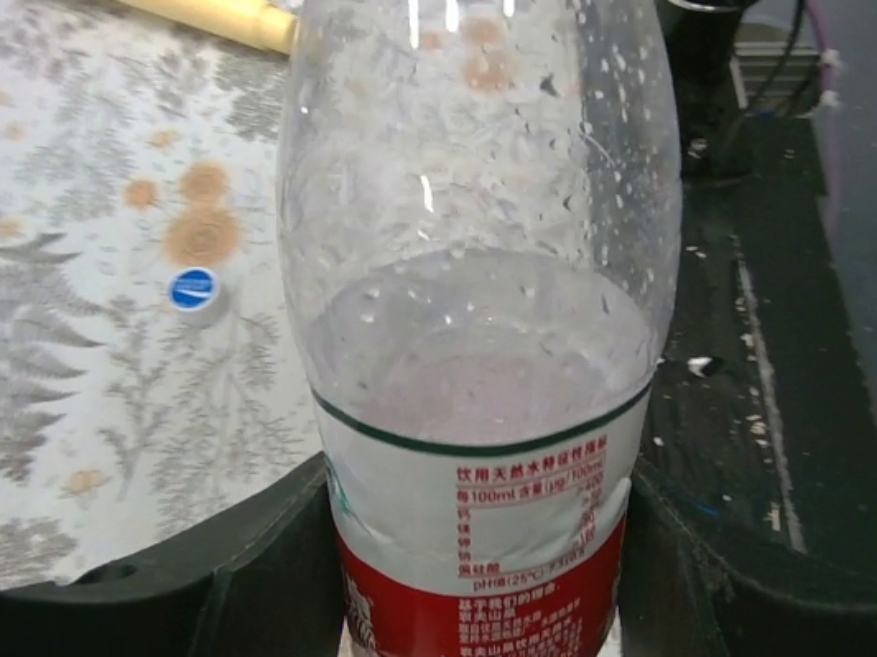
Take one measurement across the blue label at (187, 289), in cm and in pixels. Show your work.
Physical span ≈ 2.5 cm
Edges: (171, 298), (213, 278)
Span in the image = sqrt((213 - 171)^2 + (298 - 278)^2) = 47 px
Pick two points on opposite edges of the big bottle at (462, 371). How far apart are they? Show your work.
Physical span ≈ 4.9 cm
Edges: (306, 371), (652, 371)
Span in the image = 652 - 306 = 346 px
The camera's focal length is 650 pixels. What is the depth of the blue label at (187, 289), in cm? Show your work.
Distance from the camera = focal length * physical span / span in the image = 650 * 2.5 / 47 = 34.6 cm
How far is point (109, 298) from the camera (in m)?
0.368
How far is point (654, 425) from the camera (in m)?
0.342
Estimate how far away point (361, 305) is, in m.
0.081
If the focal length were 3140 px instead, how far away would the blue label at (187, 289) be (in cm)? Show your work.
Distance from the camera = focal length * physical span / span in the image = 3140 * 2.5 / 47 = 167.0 cm
